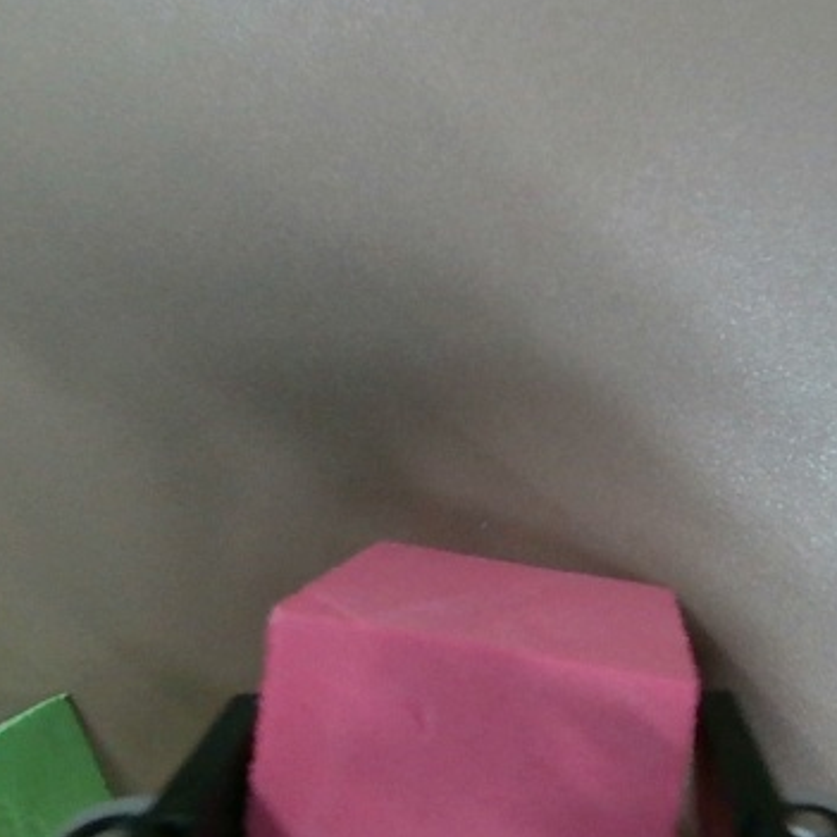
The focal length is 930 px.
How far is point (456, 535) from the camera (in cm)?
17.9
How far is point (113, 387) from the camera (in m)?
0.185
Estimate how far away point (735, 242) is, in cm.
17.3
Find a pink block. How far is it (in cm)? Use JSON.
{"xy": [475, 733], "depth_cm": 11.6}
